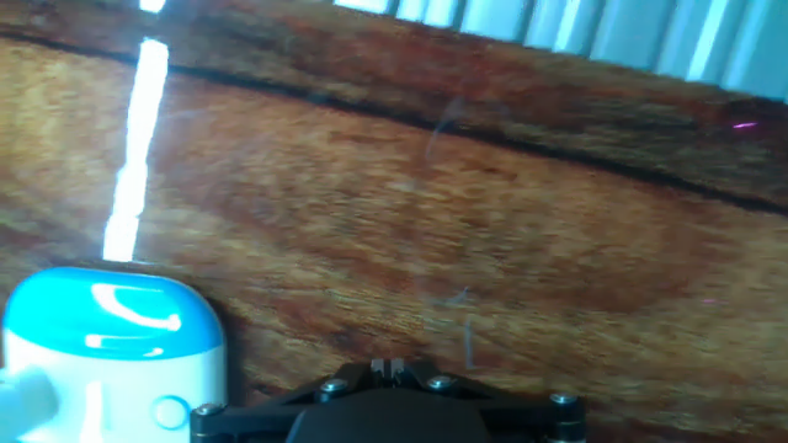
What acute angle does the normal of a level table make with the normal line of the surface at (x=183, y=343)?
16°
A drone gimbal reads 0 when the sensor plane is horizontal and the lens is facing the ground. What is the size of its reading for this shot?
15°
